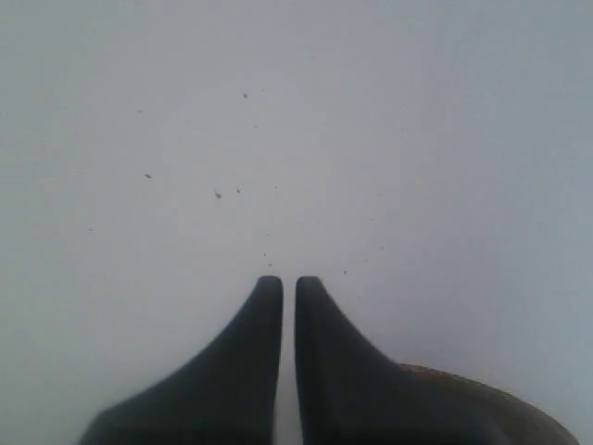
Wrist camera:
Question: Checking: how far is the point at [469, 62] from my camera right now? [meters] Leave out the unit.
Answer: 0.664

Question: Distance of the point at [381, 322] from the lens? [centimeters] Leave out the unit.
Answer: 64.2

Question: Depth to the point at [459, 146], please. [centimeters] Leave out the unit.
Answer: 66.2

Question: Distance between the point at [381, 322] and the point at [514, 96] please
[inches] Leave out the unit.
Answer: 14.9

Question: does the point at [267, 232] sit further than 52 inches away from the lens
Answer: No

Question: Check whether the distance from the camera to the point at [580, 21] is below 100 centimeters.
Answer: Yes

